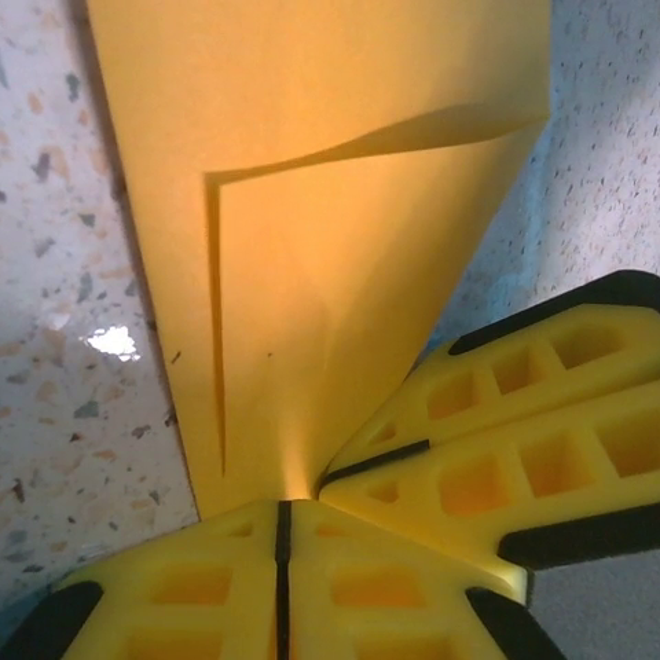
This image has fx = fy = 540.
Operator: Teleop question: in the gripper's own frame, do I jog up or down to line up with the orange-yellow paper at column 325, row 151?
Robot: Up.
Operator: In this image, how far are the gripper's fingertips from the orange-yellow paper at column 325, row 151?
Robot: Approximately 0.062 m.
